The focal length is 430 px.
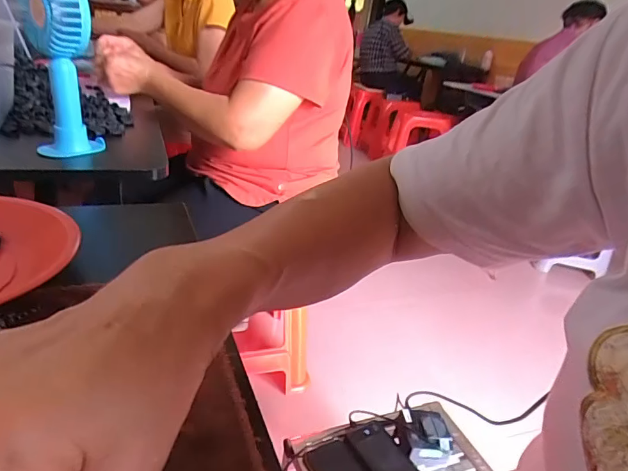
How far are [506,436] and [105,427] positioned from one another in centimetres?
132.5

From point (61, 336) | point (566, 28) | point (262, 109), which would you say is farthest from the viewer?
point (566, 28)

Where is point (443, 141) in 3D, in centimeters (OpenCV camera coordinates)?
(8.9, -6.5, 30.6)

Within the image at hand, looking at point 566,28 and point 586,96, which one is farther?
point 566,28

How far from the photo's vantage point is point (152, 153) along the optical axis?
73.5cm

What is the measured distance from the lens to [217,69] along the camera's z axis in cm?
99.2

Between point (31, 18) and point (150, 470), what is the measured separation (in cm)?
59.4

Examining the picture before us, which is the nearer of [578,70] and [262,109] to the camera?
[578,70]

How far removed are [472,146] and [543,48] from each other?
7.854 feet

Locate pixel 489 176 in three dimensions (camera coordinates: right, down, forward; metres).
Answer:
(0.105, -0.035, 0.266)

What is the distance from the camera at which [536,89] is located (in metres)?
0.26

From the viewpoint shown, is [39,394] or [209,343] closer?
[39,394]

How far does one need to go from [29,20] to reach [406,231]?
1.766 feet

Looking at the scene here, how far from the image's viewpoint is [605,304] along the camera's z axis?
0.21 metres

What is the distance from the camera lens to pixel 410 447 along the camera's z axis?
705 millimetres

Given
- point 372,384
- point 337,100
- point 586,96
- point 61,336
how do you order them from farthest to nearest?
point 372,384
point 337,100
point 586,96
point 61,336

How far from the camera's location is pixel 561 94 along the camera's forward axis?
240 mm

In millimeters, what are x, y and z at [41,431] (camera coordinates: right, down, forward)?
(-74, 53, 114)

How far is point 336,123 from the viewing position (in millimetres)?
960

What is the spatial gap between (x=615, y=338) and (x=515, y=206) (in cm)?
9.4

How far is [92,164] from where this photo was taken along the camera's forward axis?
588 millimetres

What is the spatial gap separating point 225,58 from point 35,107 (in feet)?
1.38

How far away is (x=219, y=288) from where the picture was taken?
0.18 meters
